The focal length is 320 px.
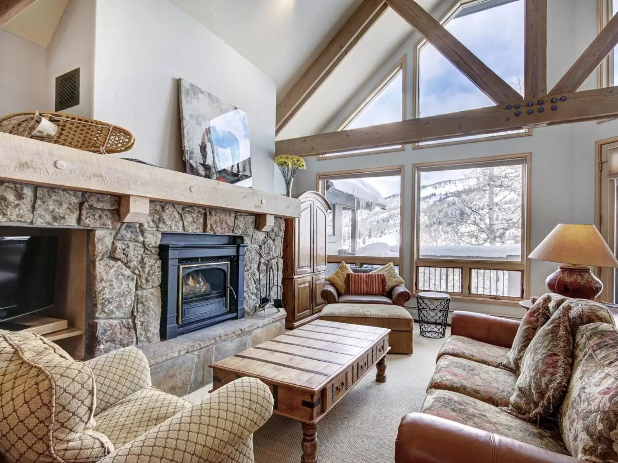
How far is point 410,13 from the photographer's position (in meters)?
3.73

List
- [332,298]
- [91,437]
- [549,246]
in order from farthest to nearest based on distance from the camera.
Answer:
1. [332,298]
2. [549,246]
3. [91,437]

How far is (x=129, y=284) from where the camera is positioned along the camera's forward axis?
2.37m

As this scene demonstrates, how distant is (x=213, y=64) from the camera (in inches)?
126

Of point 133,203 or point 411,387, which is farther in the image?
point 411,387

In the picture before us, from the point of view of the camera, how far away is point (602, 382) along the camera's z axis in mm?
1078

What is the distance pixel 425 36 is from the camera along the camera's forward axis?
3.63 m

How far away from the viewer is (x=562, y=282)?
99.2 inches

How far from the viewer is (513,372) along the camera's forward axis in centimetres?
196

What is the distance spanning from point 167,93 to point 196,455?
266cm

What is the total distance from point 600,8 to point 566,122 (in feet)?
6.57

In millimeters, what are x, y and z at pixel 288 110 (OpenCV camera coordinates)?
(-270, -1649, 4446)

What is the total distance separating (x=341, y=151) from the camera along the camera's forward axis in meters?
4.15

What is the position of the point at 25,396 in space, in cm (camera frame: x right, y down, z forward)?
(-68, 40, 81)

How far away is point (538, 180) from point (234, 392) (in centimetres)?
479

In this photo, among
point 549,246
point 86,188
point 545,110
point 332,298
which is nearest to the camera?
point 86,188

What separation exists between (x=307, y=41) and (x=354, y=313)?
3.35m

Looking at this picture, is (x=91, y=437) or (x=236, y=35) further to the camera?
(x=236, y=35)

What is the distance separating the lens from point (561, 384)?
4.32 feet

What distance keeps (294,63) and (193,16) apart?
1482 mm

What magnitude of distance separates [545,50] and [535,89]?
15.0 inches

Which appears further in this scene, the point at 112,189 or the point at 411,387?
the point at 411,387

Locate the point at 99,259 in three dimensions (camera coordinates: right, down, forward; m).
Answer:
(-1.38, 0.19, 2.20)
